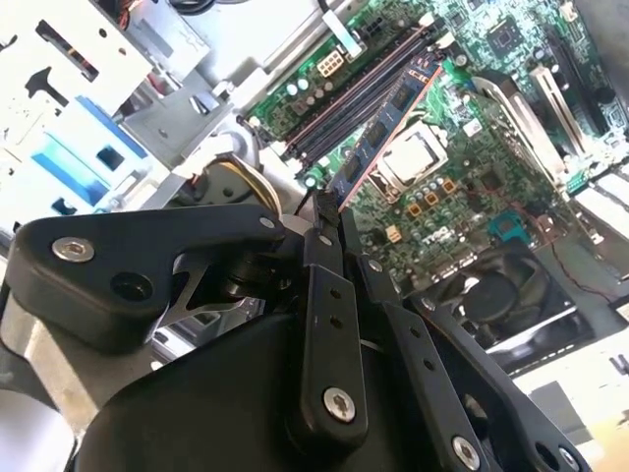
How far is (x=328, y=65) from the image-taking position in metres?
0.298

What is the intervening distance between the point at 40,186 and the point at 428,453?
21.6cm

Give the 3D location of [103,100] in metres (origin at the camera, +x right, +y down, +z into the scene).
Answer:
(-0.100, -0.064, 0.183)

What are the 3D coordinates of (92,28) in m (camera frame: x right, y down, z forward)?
(-0.096, -0.090, 0.168)

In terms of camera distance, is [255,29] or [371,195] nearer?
[255,29]

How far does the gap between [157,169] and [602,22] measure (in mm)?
314

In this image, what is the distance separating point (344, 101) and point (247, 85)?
8.2 centimetres

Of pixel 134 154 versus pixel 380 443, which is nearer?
pixel 380 443

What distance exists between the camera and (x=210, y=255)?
94 millimetres

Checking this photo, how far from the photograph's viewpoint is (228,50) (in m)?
0.320

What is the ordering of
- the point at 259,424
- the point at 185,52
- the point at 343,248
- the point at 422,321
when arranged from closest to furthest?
the point at 259,424
the point at 422,321
the point at 343,248
the point at 185,52

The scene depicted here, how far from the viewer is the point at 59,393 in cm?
6.4

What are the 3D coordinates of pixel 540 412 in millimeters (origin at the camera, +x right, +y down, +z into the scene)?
(51, 40, 87)

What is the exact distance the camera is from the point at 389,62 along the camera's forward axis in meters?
0.299

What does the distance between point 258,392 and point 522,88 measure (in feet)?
1.106

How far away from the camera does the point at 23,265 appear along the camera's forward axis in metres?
0.064

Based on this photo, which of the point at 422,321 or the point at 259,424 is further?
the point at 422,321

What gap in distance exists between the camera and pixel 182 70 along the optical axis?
27.3 cm

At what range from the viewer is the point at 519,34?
0.293 meters

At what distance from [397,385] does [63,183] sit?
0.195 metres

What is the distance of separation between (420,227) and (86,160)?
289 millimetres

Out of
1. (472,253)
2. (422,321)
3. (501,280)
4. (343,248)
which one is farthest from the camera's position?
(472,253)

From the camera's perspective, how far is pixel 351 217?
0.501 ft
